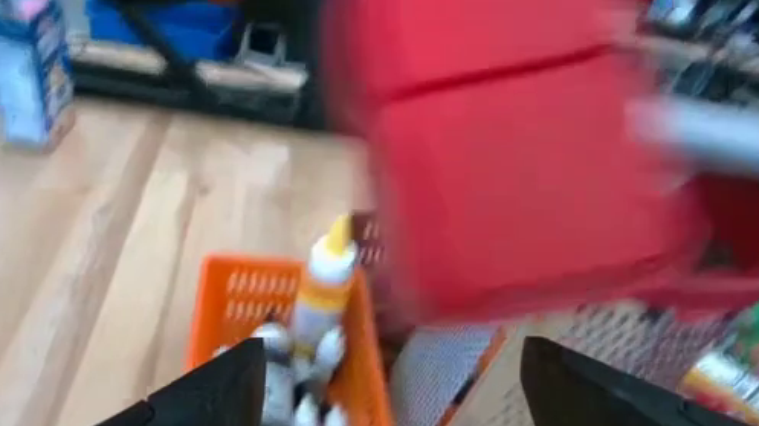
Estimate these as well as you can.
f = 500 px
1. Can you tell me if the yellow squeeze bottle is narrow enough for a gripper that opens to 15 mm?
no
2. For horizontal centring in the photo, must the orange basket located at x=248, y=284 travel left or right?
right
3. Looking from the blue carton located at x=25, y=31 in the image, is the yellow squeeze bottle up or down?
down
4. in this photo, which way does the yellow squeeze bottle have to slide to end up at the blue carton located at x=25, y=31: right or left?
left
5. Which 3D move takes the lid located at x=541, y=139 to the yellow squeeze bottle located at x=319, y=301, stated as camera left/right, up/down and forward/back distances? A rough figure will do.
49 mm to the left; 40 mm down; 231 mm forward
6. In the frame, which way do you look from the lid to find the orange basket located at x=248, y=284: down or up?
down
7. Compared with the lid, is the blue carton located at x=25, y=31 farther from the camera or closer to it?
farther
